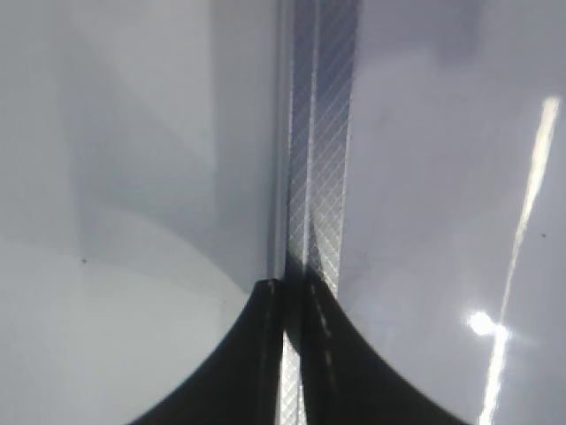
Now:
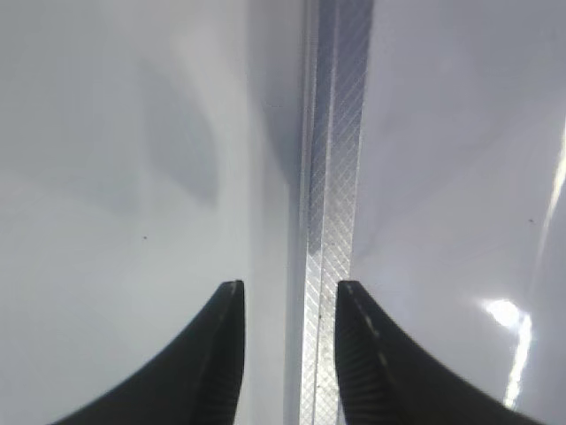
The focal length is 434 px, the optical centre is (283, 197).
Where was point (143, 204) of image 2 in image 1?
[77, 221]
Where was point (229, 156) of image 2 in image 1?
[187, 159]
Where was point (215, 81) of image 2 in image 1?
[167, 63]
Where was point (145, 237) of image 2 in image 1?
[80, 262]
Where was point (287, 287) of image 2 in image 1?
hidden
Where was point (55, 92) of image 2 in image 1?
out of view
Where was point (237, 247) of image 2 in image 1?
[199, 272]
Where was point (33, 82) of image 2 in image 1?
out of view
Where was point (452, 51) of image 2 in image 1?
[455, 34]
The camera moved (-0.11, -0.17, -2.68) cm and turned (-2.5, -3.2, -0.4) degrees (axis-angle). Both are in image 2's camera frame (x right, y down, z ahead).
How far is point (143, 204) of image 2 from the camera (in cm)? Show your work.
Same point in image 1: (77, 221)
Lens distortion: small
With the camera's turn undone = (77, 221) rotated by (2.5, 3.2, 0.4) degrees = (106, 200)
Parallax in x = 106 − 143 = -37 px
Pixels from centre = 106 − 283 = -177 px
Depth = (focal length × move right − pixels from centre × move ahead) ÷ parallax = (434 × (-0.11) − (-177) × (-2.68)) ÷ (-37) = (-47.74 − 474.36) ÷ (-37) = -522.1 ÷ (-37) = 14.1 cm
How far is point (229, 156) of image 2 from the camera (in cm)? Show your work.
Same point in image 1: (187, 159)
Lens distortion: small
With the camera's turn undone = (187, 159) rotated by (2.5, 3.2, 0.4) degrees = (212, 140)
Parallax in x = 212 − 229 = -17 px
Pixels from centre = 212 − 283 = -71 px
Depth = (focal length × move right − pixels from centre × move ahead) ÷ parallax = (434 × (-0.11) − (-71) × (-2.68)) ÷ (-17) = (-47.74 − 190.28) ÷ (-17) = -238.02 ÷ (-17) = 14.0 cm
